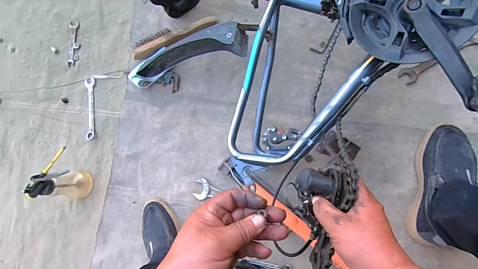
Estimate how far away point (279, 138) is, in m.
0.54
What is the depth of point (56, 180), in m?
0.62
